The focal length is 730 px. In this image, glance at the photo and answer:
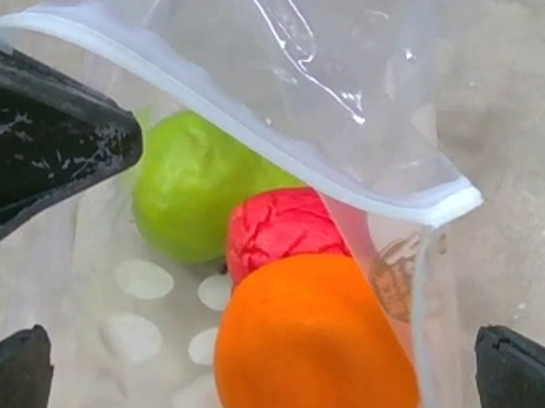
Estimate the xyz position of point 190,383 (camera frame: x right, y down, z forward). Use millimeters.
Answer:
(-40, 89, 356)

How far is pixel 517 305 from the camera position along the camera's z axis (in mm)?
312

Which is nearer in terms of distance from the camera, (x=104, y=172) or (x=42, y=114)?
(x=42, y=114)

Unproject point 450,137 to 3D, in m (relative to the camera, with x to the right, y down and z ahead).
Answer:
(0.088, -0.033, 0.359)

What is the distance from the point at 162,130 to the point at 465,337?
0.165m

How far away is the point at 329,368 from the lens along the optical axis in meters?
0.229

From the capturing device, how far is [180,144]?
328 millimetres

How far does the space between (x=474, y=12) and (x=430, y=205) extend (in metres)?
0.259

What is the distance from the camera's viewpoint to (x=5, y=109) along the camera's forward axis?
0.141m

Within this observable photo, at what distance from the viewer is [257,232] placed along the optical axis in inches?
10.71

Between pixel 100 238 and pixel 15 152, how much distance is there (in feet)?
0.878

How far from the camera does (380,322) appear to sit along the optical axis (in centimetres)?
23.0

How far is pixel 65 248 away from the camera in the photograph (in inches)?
16.44

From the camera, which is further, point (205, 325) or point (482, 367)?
point (205, 325)

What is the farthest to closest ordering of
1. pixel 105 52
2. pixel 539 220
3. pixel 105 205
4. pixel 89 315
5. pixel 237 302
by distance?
pixel 105 205, pixel 89 315, pixel 539 220, pixel 237 302, pixel 105 52

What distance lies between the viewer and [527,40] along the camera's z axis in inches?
14.35

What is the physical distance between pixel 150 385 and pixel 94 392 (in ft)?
0.109
